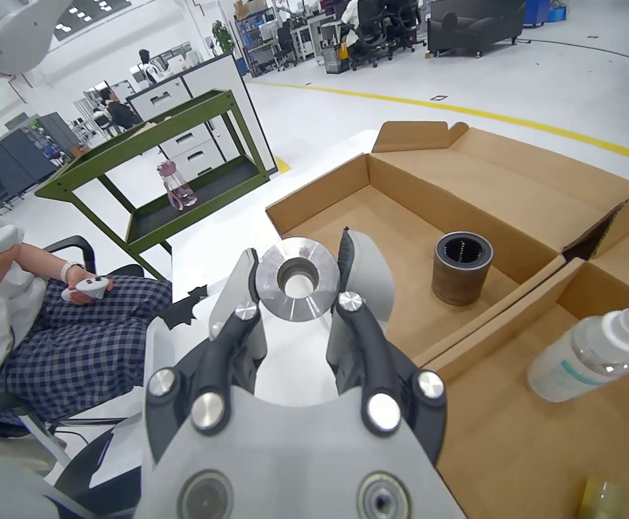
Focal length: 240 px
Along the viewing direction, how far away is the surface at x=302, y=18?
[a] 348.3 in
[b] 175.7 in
b
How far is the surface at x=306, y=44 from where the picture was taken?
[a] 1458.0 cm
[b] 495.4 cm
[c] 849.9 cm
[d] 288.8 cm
b
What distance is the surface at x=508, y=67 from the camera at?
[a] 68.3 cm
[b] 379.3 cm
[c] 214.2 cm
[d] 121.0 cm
c
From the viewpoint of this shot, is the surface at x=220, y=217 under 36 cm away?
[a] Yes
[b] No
b
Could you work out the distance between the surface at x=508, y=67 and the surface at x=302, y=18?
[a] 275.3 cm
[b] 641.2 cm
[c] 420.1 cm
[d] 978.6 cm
c
